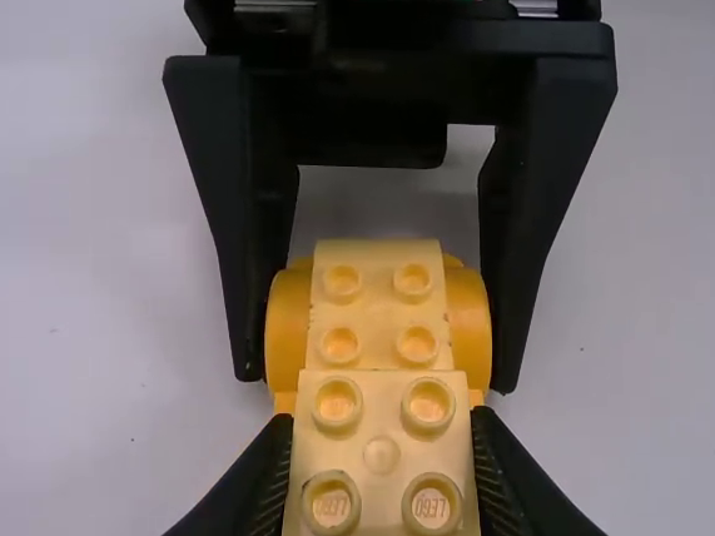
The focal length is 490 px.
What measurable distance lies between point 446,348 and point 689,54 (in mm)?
238

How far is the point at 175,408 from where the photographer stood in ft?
0.46

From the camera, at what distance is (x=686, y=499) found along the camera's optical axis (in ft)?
0.40

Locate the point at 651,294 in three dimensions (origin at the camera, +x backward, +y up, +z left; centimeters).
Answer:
(-15.8, -0.9, -9.8)

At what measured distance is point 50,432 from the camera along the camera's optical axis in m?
0.14

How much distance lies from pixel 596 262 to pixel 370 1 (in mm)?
115

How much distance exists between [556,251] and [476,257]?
1.14 inches

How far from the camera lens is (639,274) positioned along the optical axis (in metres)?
0.16

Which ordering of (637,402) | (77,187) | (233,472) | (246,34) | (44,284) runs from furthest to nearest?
(77,187) > (44,284) > (637,402) > (246,34) > (233,472)

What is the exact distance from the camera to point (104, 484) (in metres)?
0.13

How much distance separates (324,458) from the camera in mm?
87

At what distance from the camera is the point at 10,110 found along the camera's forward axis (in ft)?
0.70

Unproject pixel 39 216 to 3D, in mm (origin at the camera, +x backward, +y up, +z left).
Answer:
(-180, 19, 115)

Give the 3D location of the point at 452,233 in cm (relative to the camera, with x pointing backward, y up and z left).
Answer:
(-17.4, 1.2, -3.4)

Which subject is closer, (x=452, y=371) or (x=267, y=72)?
(x=452, y=371)

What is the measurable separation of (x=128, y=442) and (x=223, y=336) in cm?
3.8

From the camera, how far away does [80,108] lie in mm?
215

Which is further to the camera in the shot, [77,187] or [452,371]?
[77,187]

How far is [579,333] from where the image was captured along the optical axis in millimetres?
150

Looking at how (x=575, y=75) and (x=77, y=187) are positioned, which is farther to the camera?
(x=77, y=187)

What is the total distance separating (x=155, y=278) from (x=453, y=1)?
0.402 ft

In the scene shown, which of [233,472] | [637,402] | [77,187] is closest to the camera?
[233,472]

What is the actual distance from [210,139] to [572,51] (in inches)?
3.19
